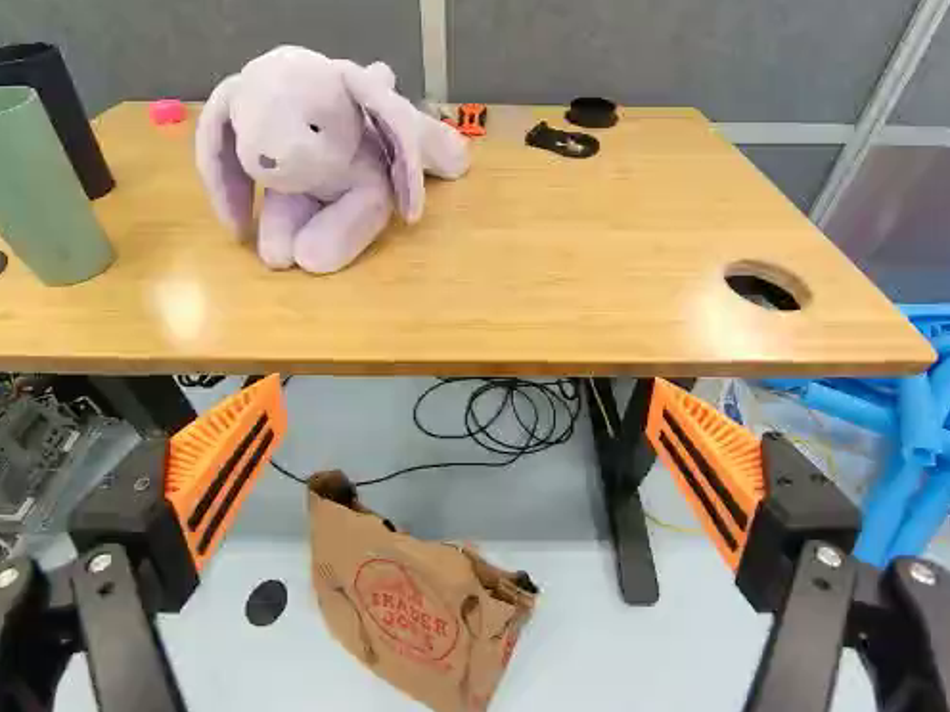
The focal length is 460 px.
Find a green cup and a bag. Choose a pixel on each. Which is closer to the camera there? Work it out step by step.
Green cup: at (20, 186), depth ≈ 36.9 cm
Bag: at (414, 613), depth ≈ 67.2 cm
Comparison: 36.9 < 67.2
Closer to the camera: green cup
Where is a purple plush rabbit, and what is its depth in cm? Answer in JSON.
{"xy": [311, 155], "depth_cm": 38.5}
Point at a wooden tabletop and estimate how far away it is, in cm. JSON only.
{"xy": [533, 280], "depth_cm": 45.7}
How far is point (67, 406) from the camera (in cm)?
96.7
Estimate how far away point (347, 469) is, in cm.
105.0
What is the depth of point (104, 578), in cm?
9.7
